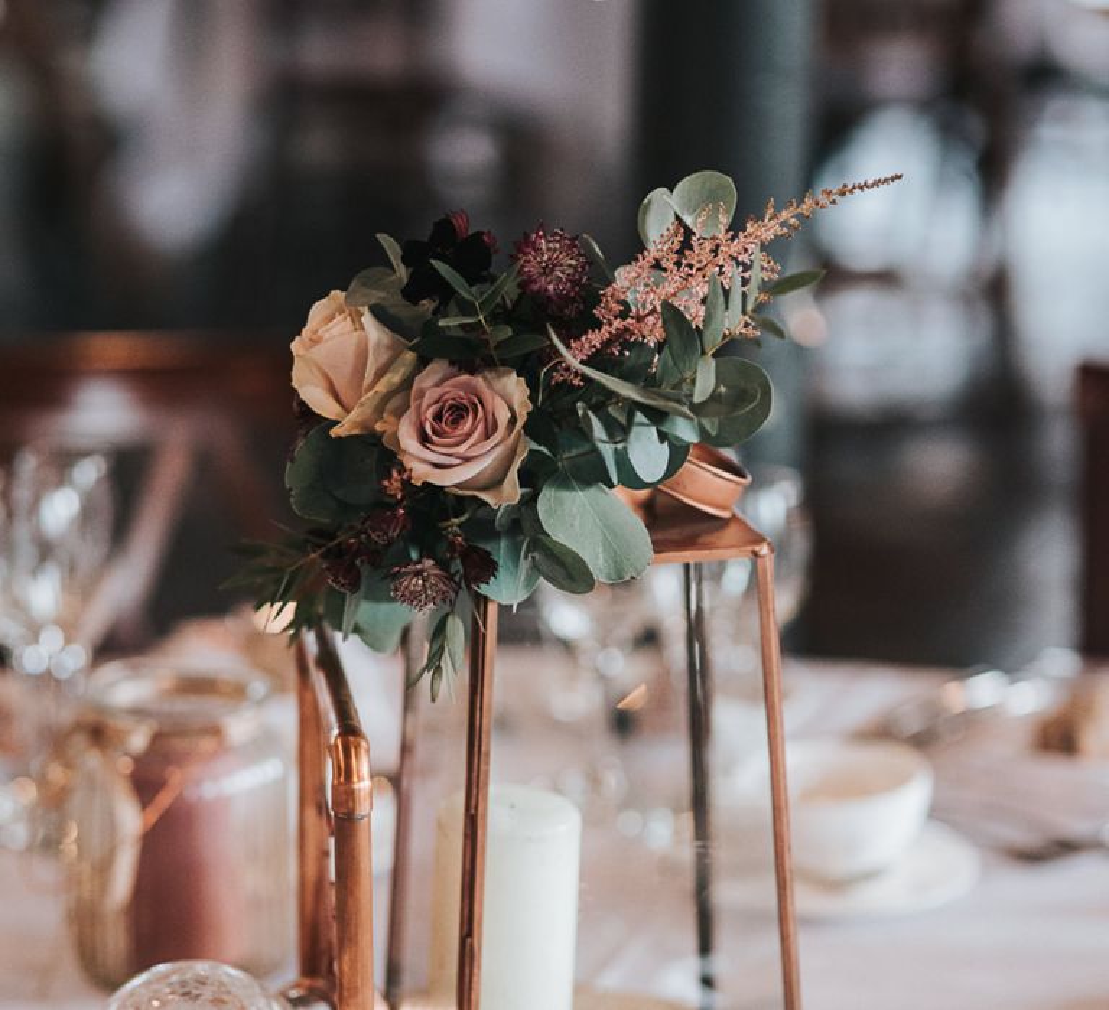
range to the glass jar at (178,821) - 1.2 m
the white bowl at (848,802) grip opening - 0.1 m
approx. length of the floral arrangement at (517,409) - 0.3 m
